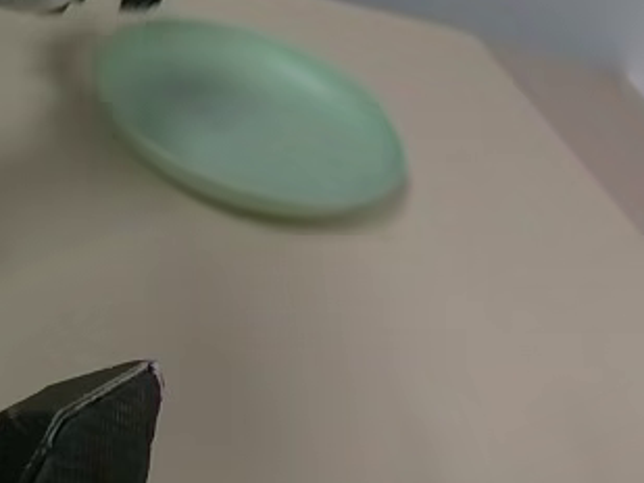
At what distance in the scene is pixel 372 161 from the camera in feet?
1.766

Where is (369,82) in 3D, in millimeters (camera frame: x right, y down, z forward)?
(38, -121, 650)

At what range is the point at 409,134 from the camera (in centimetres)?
60.2

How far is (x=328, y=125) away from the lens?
560 mm

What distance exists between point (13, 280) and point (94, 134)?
0.120 m

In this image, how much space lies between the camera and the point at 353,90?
0.604m

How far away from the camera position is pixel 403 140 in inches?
23.32

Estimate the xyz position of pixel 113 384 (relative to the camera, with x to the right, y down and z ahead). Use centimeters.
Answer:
(-2.2, 1.5, 8.8)

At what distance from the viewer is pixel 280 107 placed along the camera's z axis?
21.85 inches

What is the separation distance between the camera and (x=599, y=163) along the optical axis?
0.691 metres

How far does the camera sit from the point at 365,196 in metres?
0.498

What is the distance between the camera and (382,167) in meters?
0.535

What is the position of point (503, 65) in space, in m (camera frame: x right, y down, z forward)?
(0.172, -0.165, 0.791)
